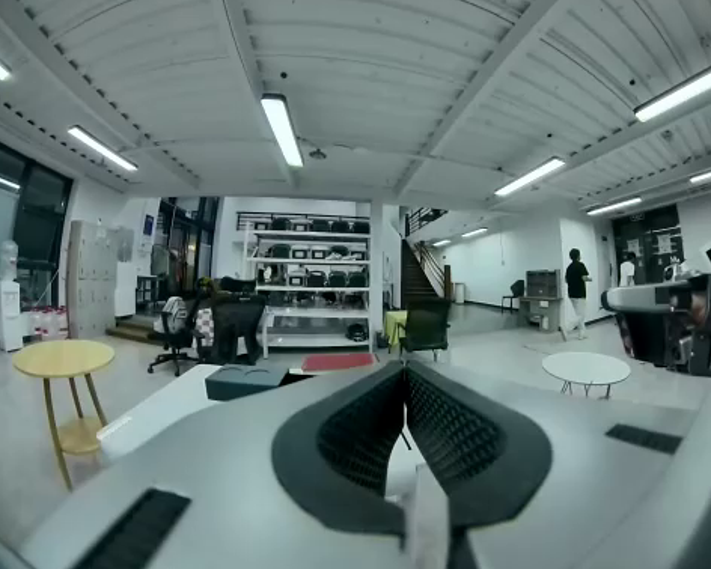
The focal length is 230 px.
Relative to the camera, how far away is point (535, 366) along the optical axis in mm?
2347

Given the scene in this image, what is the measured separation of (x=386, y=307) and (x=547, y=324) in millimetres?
3489

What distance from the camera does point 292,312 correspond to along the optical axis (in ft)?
11.933

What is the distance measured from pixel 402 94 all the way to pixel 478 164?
1.787 m

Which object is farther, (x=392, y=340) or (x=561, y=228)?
(x=561, y=228)

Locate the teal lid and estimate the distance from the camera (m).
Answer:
[247,381], 0.694 m

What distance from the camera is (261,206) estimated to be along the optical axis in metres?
5.612

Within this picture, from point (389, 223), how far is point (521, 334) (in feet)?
12.284

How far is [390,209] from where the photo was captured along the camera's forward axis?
5.240m

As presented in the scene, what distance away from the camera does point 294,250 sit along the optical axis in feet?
11.684

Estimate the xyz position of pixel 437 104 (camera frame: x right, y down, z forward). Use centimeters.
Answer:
(75.1, -177.3, 171.5)

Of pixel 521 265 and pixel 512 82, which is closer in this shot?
pixel 512 82

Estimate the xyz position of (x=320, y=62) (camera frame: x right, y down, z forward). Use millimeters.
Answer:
(-386, -1783, 1370)

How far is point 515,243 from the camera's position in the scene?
4.571m

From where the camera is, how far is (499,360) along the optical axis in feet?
9.024

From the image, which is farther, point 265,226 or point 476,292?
point 476,292

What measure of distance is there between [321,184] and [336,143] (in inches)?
52.82

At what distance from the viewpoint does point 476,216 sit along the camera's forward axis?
481.7cm
